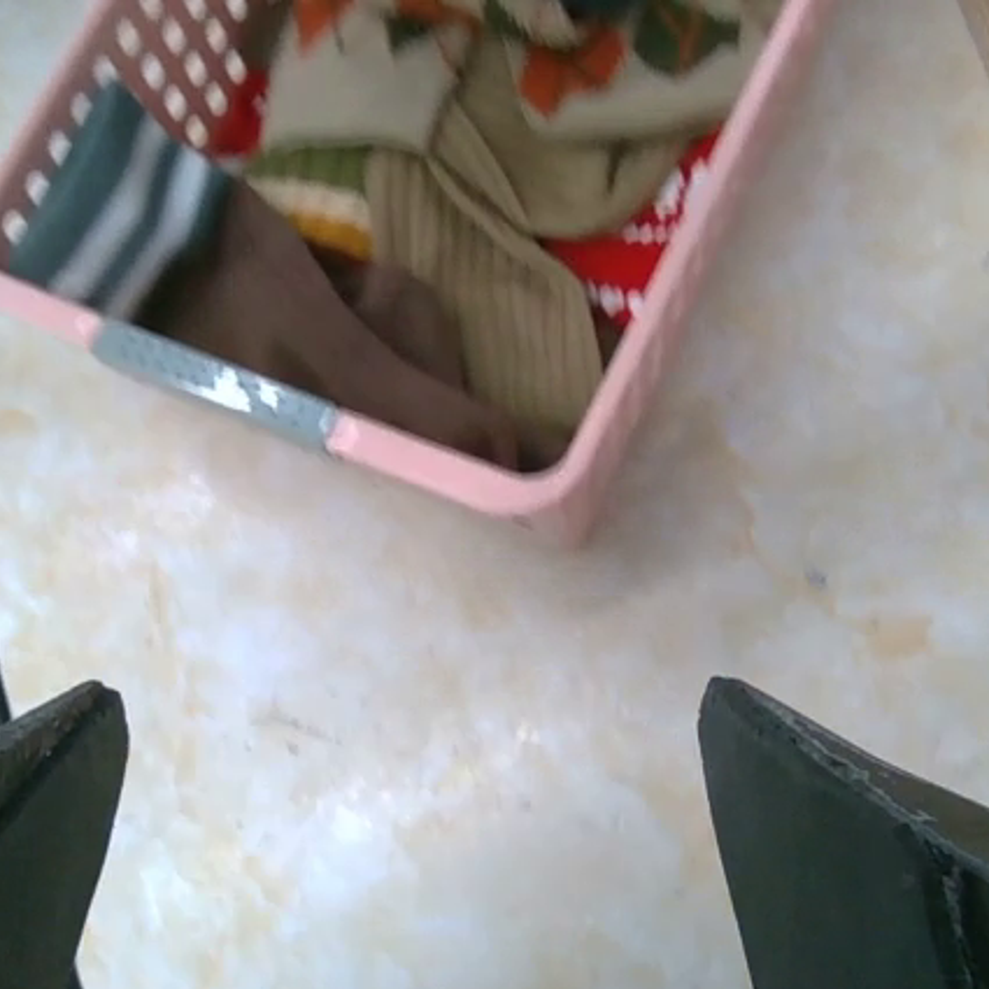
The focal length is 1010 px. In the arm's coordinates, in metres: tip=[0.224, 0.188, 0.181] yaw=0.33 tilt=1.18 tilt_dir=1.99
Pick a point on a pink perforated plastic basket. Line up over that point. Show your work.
Pink perforated plastic basket: pixel (159, 45)
Going straight down, the gripper lands at: (532, 796)
Gap right in the picture ≈ -0.112 m
Gap up in the picture ≈ 0.243 m
Picture right, in the arm's axes = (cos(yaw), sin(yaw)) = (cos(0.33), sin(0.33)) = (0.946, 0.324)
Picture up, in the arm's axes = (-sin(yaw), cos(yaw)) = (-0.324, 0.946)
Move = gap right · picture right + gap up · picture up = -0.112 · (0.946, 0.324) + 0.243 · (-0.324, 0.946) = (-0.185, 0.194) m
Target = tip + move = (0.224, 0.188) + (-0.185, 0.194) = (0.039, 0.382) m
Distance to move = √((-0.185)² + 0.194²) = 0.268 m
Lined up to begin with (within 0.02 m)? 0.268 ≥ 0.02, so no
